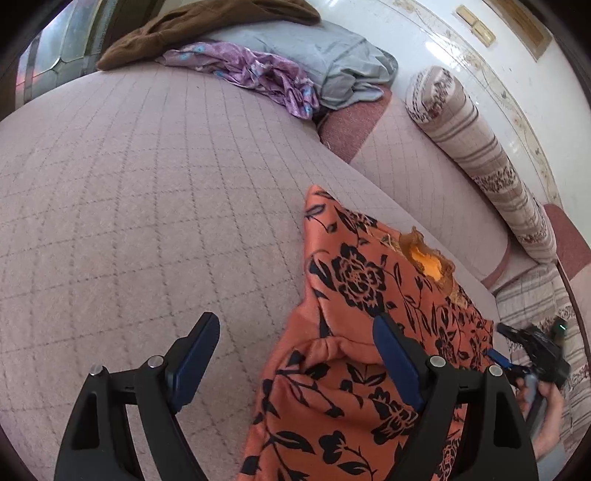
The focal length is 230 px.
Estimate how far from the lens the striped bolster at (476, 155) is.
Answer:
36.1 centimetres.
Tell me the distance between the camera and the pinkish quilted bed cover at (147, 192).
Answer:
16.5 centimetres.
Relative to the surface at (311, 272), how far back does the surface at (390, 107) sit?
Answer:
23.7 centimetres.
how far is the surface at (424, 157) from the pinkish quilted bed cover at (147, 192) in real life
Answer:
56.1 centimetres.
How far away does the surface at (282, 425) sit from the point where this was shot?
Answer:
10.8 centimetres.
Camera-to-surface at (279, 96) range?
Answer:
41.0 centimetres.
Which sits in front relative to the camera, the surface at (174, 165) or the surface at (280, 394)?
Answer:
The surface at (280, 394).
For this image, determine the depth of the surface at (424, 157).
Answer:
45.1 centimetres.
